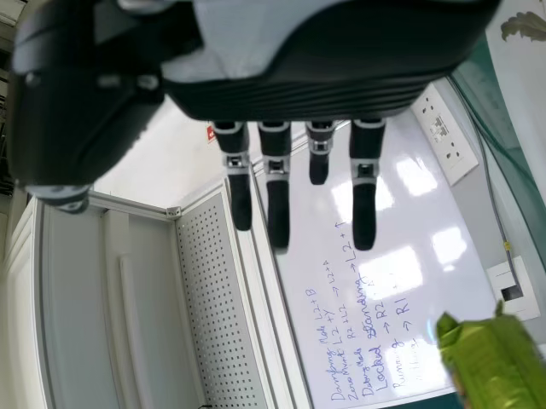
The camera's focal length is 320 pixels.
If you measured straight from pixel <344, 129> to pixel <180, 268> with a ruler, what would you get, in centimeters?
46.0 centimeters

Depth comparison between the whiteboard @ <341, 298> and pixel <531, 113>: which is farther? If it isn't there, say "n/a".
The whiteboard @ <341, 298>

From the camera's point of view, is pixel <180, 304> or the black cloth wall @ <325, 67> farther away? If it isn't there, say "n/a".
n/a

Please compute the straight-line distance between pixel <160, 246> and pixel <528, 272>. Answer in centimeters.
67.9 centimeters

